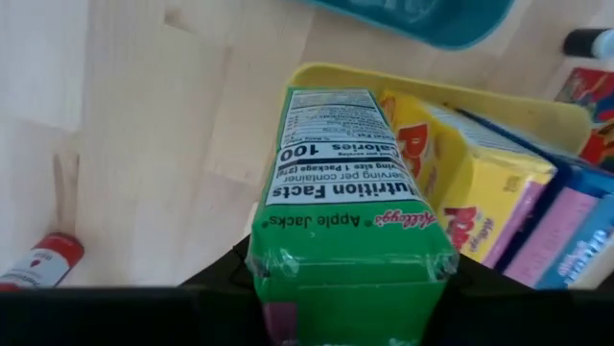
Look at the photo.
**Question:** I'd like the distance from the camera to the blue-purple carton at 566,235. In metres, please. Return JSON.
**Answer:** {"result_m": 0.14}

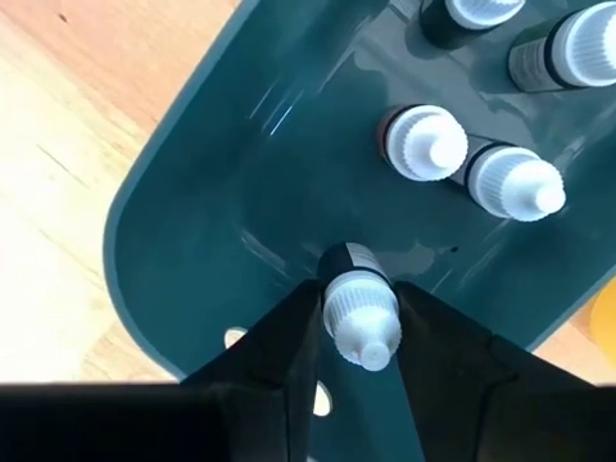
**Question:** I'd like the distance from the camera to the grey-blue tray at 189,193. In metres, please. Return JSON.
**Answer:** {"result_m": 0.11}

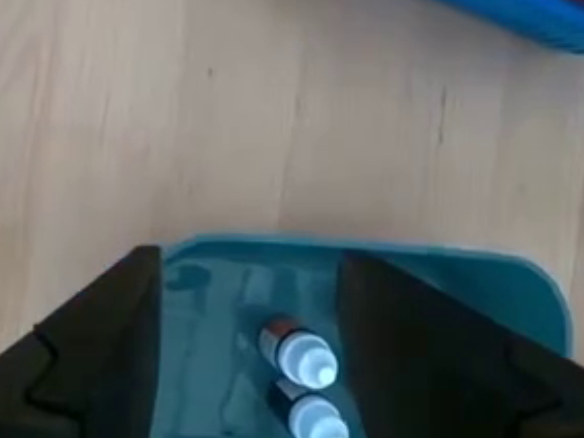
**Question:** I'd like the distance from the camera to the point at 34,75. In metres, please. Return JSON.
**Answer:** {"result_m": 0.24}

